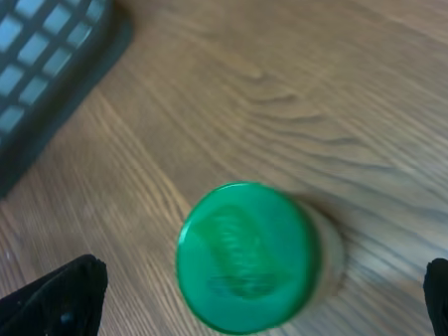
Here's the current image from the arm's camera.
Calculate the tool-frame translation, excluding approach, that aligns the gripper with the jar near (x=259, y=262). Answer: Left: 0.5 cm / down: 2.6 cm.
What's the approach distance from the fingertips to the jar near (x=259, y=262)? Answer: 3.2 cm.
